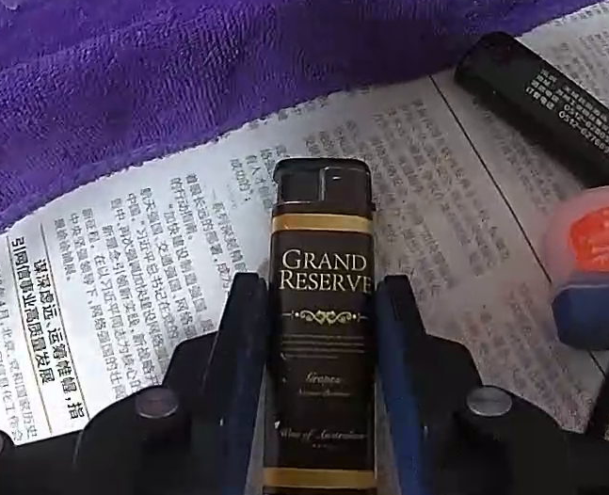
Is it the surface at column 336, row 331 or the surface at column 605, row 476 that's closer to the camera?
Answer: surface at column 605, row 476
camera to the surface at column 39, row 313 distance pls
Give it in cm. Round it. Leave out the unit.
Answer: 13
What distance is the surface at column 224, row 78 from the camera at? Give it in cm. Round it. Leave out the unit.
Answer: 13
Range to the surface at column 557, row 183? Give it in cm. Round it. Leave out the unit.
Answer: 14
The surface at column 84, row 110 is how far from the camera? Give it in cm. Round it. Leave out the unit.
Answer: 12
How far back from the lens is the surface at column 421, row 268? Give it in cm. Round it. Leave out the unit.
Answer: 13
